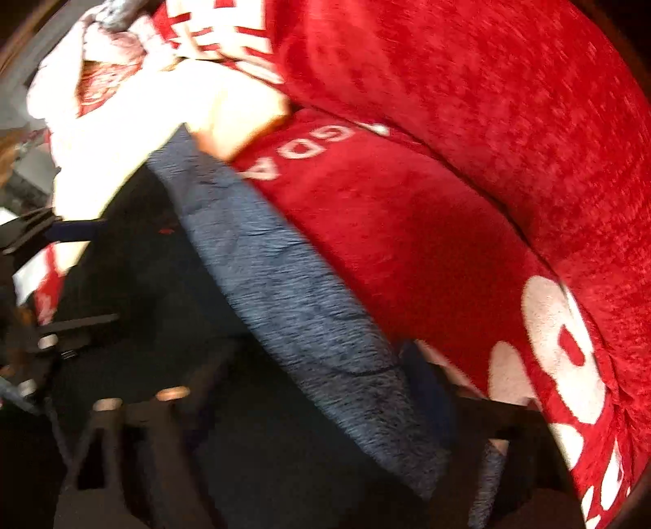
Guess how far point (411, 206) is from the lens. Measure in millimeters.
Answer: About 118 mm.
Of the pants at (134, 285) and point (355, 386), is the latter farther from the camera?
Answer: No.
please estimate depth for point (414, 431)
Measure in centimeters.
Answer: About 6.8 cm.
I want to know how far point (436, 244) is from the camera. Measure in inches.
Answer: About 4.3 in.
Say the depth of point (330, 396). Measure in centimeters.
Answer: About 8.3 cm.
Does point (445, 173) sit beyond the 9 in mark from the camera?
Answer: No.
